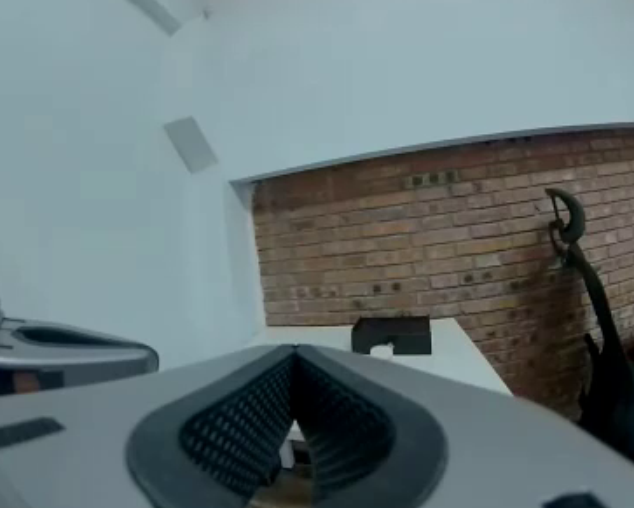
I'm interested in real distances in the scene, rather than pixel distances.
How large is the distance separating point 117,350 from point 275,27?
131.7 centimetres

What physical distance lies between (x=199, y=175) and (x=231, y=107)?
1.075 ft

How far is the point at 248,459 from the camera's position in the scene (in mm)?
81

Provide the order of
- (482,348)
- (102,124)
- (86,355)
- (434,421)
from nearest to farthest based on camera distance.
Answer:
(434,421), (86,355), (102,124), (482,348)

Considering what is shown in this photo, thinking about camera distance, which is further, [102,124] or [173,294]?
[173,294]

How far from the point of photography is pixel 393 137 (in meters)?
0.859

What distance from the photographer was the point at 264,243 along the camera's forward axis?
3.814 feet

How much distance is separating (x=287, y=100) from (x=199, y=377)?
1.069 m

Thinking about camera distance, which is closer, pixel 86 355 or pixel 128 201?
pixel 86 355

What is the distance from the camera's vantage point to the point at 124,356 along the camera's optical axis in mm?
129

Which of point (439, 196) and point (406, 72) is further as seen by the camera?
point (439, 196)

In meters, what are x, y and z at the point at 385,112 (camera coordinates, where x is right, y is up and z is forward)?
(0.253, 0.506, 0.855)

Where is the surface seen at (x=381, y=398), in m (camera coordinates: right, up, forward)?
(0.019, -0.043, 0.073)

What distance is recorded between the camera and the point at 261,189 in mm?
1148

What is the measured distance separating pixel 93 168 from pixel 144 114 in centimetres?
30.9

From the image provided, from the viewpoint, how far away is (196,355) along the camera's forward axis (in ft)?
3.101

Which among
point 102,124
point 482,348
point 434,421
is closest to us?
point 434,421

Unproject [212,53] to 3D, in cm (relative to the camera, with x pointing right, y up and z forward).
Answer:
(-47.3, 90.6, 93.7)

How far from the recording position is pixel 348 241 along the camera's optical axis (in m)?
1.074

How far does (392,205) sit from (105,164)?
1.019 m

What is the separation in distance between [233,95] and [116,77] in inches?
19.10

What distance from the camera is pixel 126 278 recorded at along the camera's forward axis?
689 mm

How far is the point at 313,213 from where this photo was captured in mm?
1101
